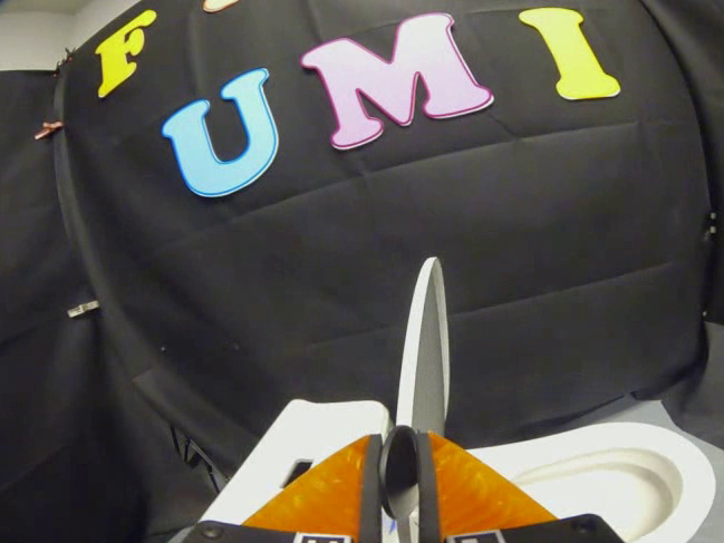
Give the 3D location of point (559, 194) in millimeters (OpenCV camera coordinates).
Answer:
(405, -191, 668)

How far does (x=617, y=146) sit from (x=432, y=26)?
1.685ft

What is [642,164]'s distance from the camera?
604 mm

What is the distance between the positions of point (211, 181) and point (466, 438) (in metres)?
1.018

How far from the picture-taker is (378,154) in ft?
2.409

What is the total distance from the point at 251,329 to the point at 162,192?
1.592ft

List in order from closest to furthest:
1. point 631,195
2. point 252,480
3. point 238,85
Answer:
point 252,480 → point 631,195 → point 238,85

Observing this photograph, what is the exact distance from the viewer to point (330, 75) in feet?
2.339

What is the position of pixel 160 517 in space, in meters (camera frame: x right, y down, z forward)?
(-0.731, 0.927, 0.811)

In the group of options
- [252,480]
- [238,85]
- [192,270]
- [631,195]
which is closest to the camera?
[252,480]

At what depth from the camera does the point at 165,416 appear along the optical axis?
3.099 ft

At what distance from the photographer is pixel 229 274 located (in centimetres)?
86.7

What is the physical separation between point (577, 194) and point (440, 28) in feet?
1.731

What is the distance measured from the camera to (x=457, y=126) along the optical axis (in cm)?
68.4

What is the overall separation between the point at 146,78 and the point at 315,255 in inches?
33.10

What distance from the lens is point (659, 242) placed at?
0.640m

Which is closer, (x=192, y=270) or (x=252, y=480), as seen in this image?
(x=252, y=480)

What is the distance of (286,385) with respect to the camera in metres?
0.915

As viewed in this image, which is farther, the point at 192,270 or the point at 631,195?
the point at 192,270

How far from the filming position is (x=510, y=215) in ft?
2.313

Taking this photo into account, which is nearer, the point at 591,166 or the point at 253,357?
the point at 591,166

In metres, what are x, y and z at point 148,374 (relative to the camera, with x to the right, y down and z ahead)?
(-0.668, 0.345, 0.950)

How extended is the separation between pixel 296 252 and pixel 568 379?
75.5 cm
